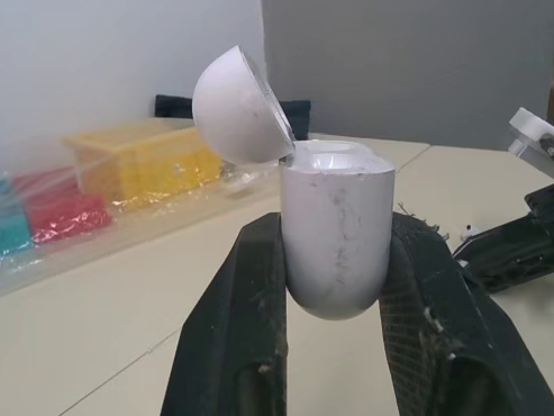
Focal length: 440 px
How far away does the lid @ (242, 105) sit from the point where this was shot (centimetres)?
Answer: ~7.6 cm
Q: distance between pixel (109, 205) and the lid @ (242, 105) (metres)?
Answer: ~0.423 m
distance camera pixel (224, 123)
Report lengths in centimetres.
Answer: ~7.8 cm
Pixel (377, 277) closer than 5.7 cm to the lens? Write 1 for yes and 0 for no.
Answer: 0
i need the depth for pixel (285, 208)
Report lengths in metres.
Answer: ~0.080 m
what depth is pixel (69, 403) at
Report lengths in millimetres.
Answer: ~245 mm
